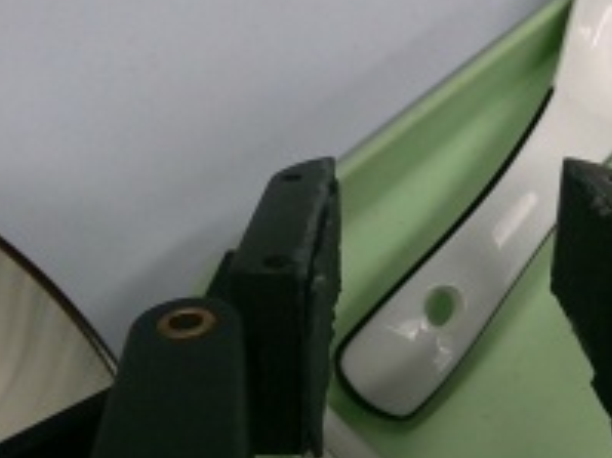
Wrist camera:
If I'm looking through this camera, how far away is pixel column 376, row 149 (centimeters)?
13.2 centimeters
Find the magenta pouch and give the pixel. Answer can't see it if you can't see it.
can't see it
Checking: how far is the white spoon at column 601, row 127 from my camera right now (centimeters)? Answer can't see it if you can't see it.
14.1 centimeters
